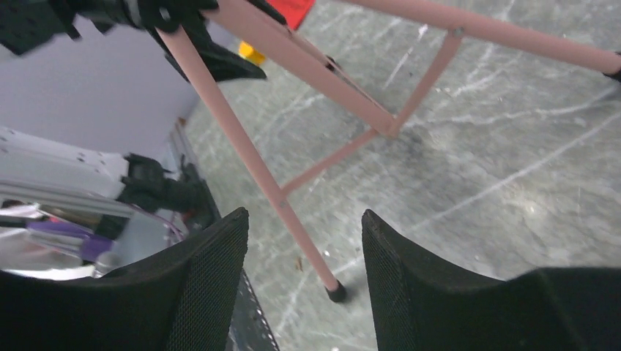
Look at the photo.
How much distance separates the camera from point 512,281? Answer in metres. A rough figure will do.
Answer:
0.04
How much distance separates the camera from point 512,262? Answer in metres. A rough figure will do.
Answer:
0.26
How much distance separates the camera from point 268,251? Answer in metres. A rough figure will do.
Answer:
0.46
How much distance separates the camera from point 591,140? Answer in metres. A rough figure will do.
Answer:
0.24
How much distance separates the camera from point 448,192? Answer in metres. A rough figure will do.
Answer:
0.31
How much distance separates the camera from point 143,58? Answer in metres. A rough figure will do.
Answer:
0.73
